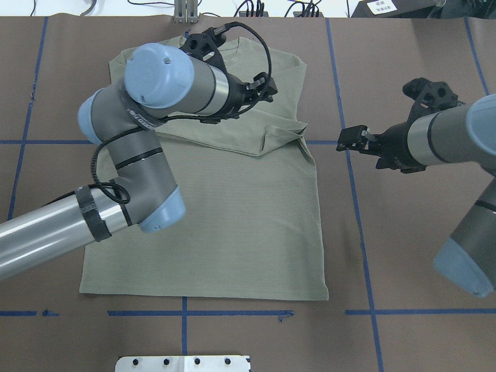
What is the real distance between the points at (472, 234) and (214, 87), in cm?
39.6
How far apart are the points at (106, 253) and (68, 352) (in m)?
0.208
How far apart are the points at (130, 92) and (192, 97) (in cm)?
8.2
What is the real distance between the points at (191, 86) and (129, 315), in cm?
51.3
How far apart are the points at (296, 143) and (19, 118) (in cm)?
69.9
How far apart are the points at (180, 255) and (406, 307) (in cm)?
49.4
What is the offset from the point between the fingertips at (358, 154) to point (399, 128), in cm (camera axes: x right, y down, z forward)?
-0.7, -2.7, -15.6
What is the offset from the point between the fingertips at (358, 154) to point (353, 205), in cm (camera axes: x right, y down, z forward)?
4.2, 10.9, 12.3
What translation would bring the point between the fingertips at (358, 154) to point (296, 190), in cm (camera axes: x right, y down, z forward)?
-8.7, 7.4, 13.2
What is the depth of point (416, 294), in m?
0.777
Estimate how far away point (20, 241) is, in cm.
46.7
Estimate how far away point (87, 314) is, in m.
0.754
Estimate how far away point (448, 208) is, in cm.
84.2
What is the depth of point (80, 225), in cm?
48.6
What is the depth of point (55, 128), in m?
0.904
